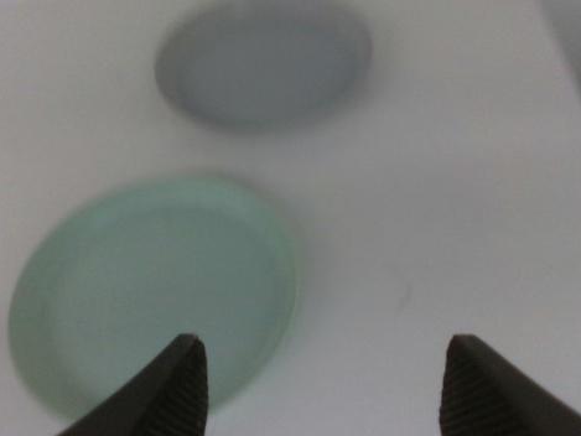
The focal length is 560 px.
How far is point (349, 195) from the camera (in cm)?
40.1
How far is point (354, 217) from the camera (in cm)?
39.0
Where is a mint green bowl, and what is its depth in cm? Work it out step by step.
Pixel: (166, 261)
Edge pixels: (11, 307), (295, 284)
Span in pixels = √((295 − 11)² + (307 − 284)²) = 285 px
Physical span ≈ 19.1 cm
Distance from the camera = focal length × physical span ÷ span in pixels = 560 × 19.1 ÷ 285 = 37.5 cm
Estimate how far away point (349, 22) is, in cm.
50.1
